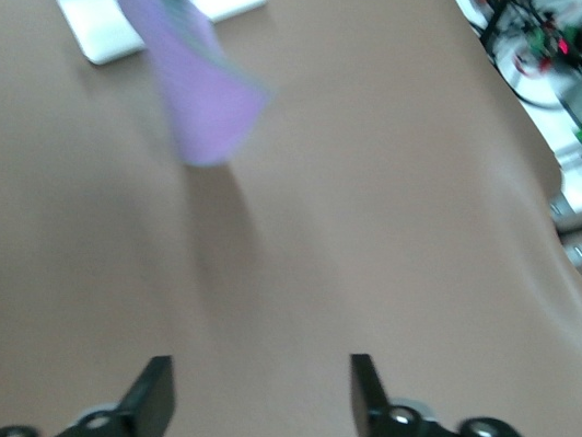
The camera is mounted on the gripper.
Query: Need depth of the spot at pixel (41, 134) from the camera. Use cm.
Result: 47.2 centimetres
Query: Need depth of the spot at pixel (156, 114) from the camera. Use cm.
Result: 49.4 centimetres
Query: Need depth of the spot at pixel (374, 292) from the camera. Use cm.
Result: 47.2 centimetres
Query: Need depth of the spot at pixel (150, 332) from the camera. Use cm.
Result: 43.3 centimetres
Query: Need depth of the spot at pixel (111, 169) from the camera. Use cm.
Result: 47.1 centimetres
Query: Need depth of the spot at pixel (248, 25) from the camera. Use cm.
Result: 54.1 centimetres
